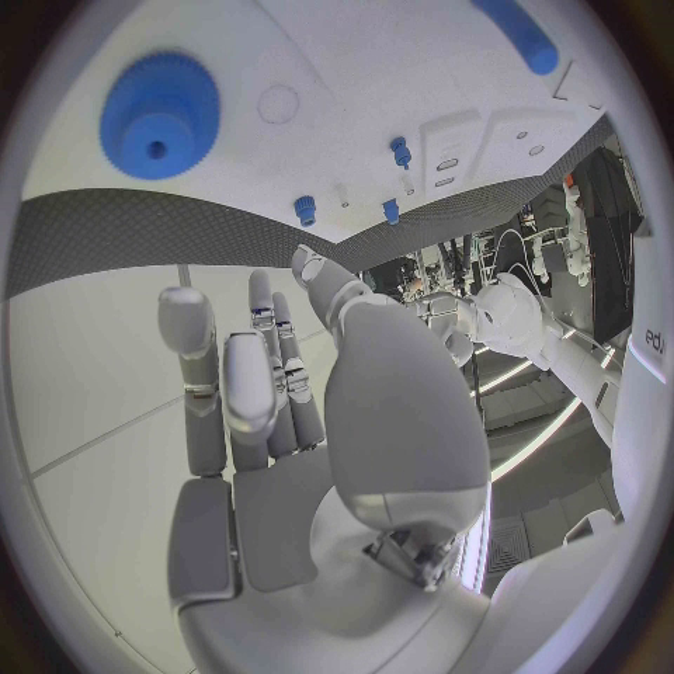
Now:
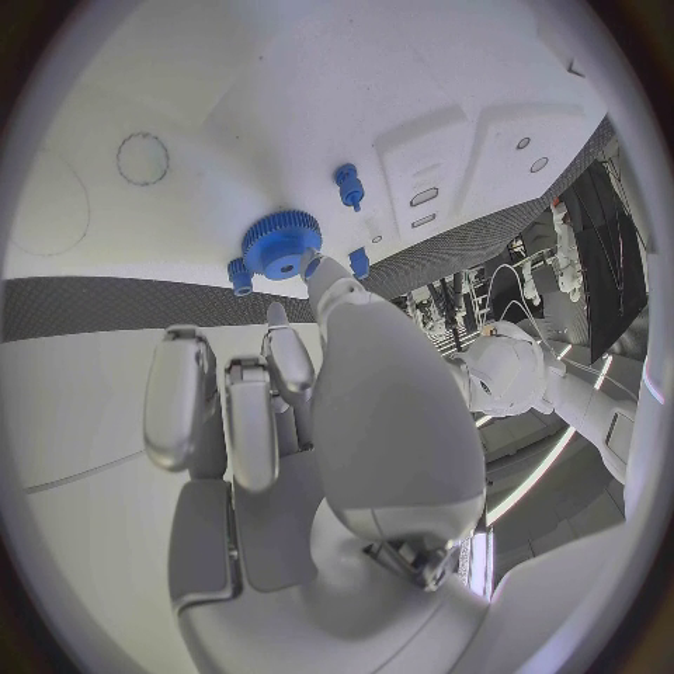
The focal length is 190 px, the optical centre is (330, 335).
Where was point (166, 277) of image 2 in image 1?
[242, 206]
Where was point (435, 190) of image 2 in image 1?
[456, 160]
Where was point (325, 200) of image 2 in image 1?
[382, 159]
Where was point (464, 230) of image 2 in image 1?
[475, 194]
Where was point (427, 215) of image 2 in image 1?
[448, 178]
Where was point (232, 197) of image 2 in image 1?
[324, 147]
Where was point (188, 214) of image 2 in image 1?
[289, 153]
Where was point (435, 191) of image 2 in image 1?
[456, 161]
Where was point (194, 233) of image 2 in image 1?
[285, 169]
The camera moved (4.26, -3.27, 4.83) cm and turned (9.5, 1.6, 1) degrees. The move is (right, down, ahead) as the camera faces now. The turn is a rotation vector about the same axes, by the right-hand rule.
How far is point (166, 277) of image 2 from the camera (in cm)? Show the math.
Same point in image 1: (242, 206)
Lens distortion: too large to triangulate
Depth by eye ≈ 11.6 cm
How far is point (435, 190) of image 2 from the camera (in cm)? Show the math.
Same point in image 1: (456, 160)
Lens distortion: too large to triangulate
Depth by eye ≈ 11.5 cm
